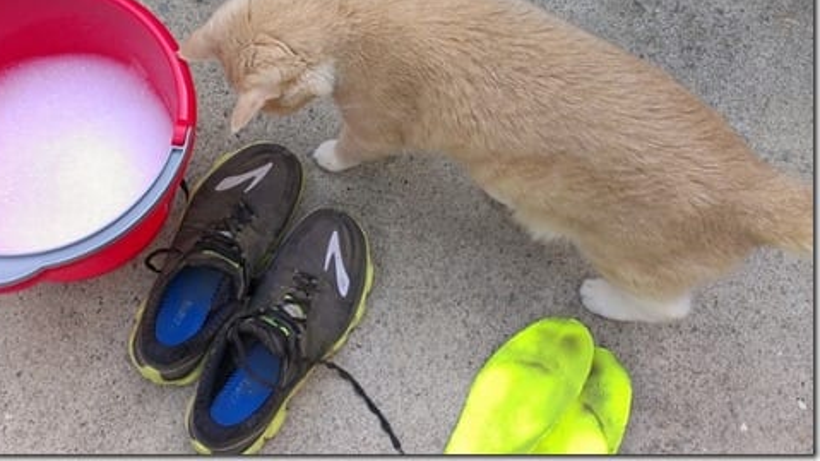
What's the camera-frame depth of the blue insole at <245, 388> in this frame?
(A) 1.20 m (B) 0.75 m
A
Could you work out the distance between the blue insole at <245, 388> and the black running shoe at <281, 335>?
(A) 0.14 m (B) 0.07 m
B
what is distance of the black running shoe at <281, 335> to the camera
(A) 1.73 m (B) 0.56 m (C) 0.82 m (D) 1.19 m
D
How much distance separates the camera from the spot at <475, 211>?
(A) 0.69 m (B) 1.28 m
B
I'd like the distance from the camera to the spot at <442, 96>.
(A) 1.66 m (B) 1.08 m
B
